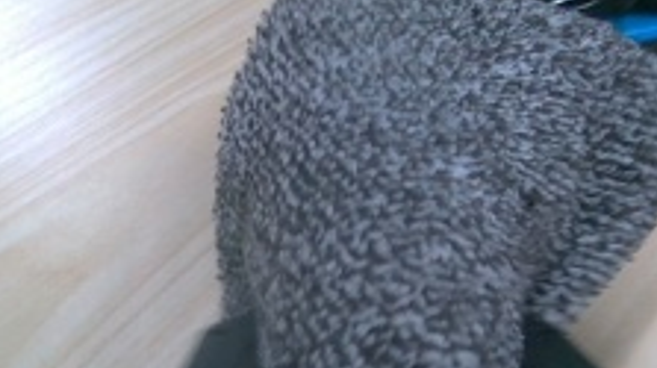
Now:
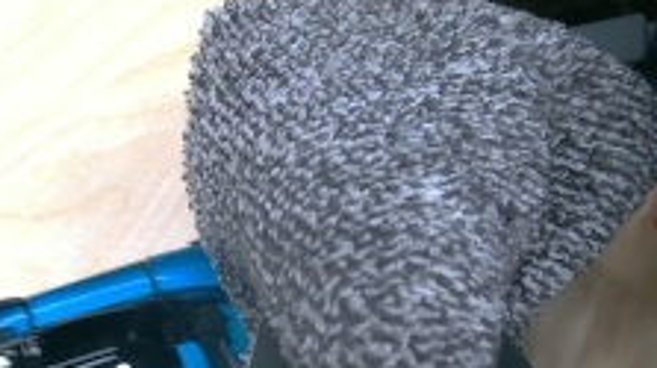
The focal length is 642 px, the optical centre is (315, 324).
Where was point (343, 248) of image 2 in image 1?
moved
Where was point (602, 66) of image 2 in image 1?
moved
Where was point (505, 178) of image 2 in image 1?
moved
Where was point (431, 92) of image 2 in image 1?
moved
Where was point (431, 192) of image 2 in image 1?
moved
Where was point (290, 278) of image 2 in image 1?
moved
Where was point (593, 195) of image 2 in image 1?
moved
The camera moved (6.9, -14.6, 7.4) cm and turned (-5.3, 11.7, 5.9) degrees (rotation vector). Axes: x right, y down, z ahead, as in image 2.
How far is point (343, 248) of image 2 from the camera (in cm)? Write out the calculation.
In image 1: it moved, so can't triangulate
Depth ≈ 8.3 cm
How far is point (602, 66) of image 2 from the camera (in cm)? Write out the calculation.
In image 1: it moved, so can't triangulate
Depth ≈ 10.2 cm
